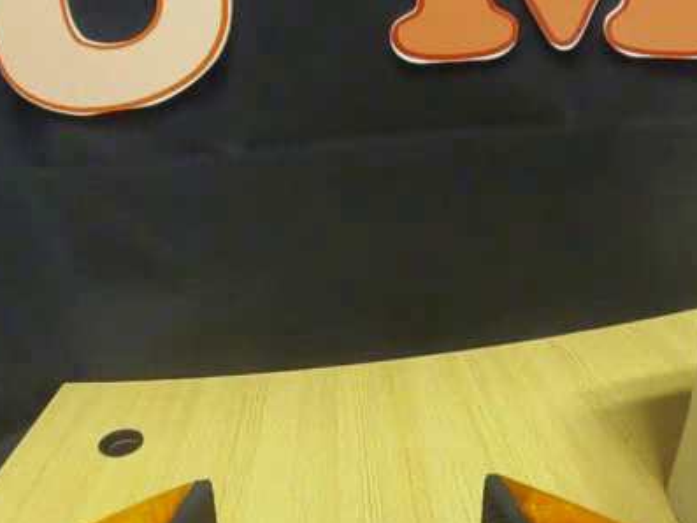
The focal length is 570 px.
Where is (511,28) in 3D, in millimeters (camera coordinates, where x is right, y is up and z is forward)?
(148, 236, 450)

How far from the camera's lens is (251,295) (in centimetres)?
56.0

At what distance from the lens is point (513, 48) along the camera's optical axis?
0.46 meters

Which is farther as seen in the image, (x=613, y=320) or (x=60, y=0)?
(x=613, y=320)

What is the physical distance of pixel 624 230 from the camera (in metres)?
0.56

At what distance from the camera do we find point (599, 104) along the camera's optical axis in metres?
0.49

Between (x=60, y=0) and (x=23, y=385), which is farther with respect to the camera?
(x=23, y=385)

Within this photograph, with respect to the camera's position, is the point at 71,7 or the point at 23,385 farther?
the point at 23,385

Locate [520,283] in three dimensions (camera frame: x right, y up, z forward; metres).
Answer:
(0.186, -0.027, 0.586)

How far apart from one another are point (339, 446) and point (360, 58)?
1.337 ft

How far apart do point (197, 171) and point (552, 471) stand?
448 mm

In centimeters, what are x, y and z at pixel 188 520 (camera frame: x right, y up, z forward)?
(-3.8, -7.0, 11.7)

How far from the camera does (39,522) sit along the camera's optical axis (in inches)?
16.63

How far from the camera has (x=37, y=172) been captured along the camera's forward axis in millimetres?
471

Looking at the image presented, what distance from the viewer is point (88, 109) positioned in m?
0.45

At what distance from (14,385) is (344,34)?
0.57 m

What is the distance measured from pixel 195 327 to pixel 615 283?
18.58 inches

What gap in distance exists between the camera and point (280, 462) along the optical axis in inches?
19.77

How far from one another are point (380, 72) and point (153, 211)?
9.95 inches

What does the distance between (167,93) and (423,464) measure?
441 mm

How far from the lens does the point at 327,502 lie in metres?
0.45
